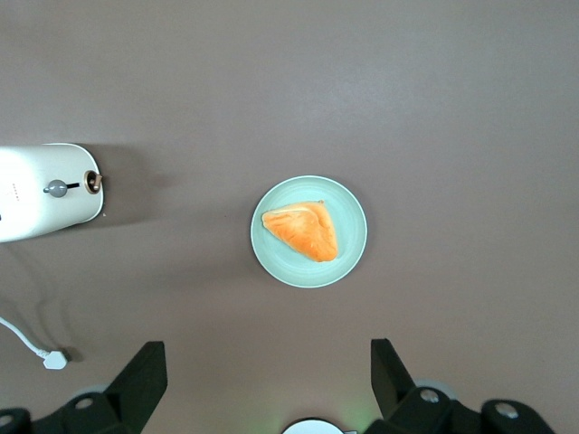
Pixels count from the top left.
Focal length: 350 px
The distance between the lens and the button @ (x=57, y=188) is 0.467 m.
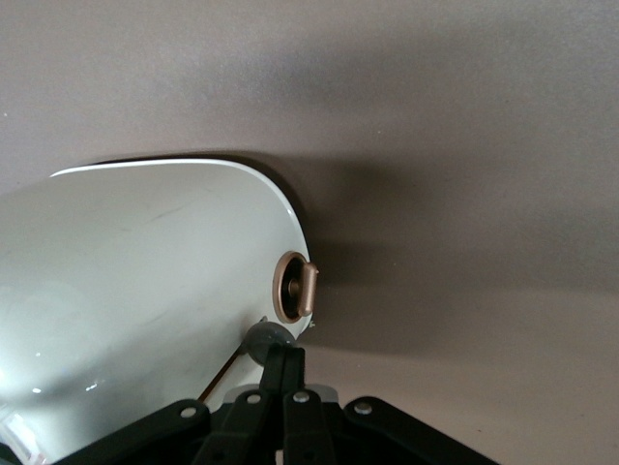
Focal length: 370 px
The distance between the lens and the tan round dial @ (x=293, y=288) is 0.206 m.
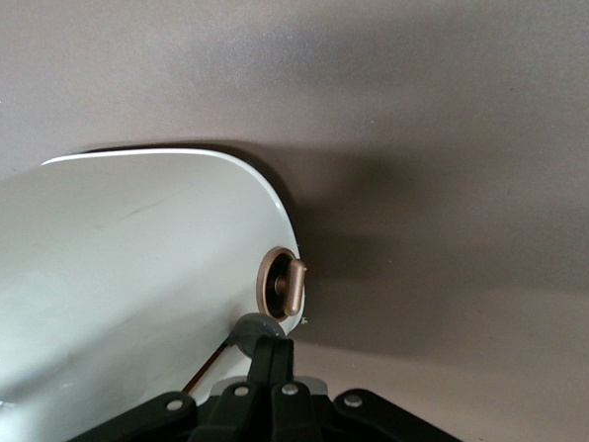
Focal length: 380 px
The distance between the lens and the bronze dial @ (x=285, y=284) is 0.202 m.
